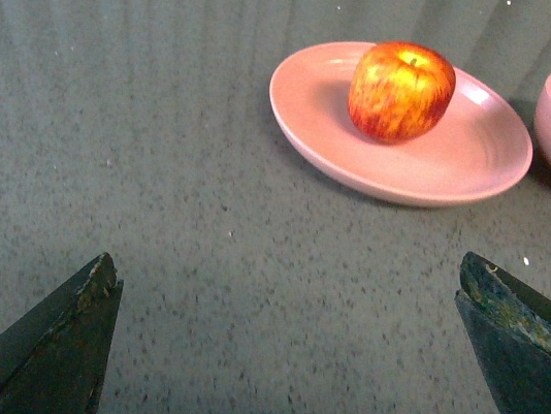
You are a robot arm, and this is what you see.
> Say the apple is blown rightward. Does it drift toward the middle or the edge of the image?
the edge
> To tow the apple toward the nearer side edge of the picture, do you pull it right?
yes
